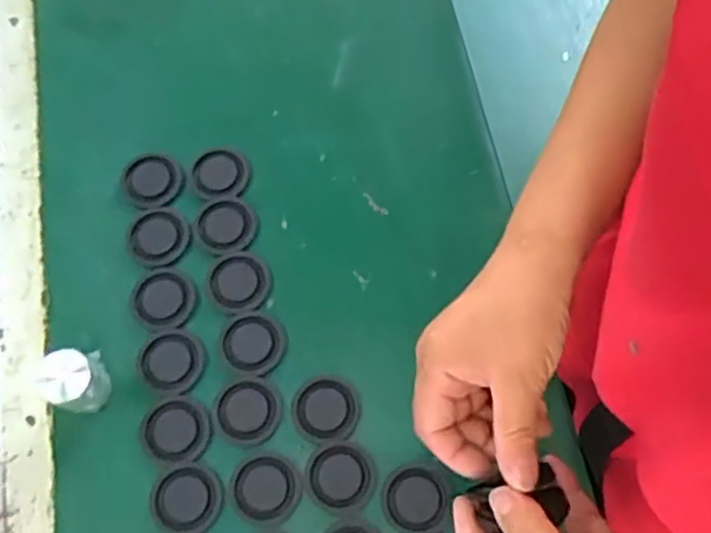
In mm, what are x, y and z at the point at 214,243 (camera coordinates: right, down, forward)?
(-104, -17, 524)

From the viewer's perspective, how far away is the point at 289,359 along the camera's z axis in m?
0.493

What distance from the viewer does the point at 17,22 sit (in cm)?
60.4

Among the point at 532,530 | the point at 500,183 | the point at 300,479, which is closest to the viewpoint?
the point at 532,530

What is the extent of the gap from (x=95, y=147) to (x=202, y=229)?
112 millimetres

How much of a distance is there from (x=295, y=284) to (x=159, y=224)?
11.3cm

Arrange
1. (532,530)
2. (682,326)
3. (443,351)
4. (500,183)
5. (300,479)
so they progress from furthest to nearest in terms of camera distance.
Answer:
(500,183) > (300,479) > (443,351) > (532,530) > (682,326)

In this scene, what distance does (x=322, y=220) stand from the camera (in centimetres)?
53.2

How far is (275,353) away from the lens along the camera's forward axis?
49.5 centimetres

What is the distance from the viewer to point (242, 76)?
569 millimetres

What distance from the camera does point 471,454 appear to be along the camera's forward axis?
371 mm

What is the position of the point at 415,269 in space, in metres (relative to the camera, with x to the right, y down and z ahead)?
(0.044, 0.002, 0.516)

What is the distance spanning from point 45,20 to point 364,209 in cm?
31.8

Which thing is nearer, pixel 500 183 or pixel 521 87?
pixel 500 183

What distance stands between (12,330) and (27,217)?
8.7 centimetres

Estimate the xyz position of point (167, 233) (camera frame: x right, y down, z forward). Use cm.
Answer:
(-14.0, -2.5, 52.7)

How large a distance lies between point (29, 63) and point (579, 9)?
1.245m

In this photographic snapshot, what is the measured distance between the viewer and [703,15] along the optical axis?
23.8cm

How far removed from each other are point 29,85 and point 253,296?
267mm

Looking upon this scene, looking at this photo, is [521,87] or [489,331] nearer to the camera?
[489,331]

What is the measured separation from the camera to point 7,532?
46.5 centimetres

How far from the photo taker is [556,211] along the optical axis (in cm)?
34.9

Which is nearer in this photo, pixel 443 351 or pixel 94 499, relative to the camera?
pixel 443 351
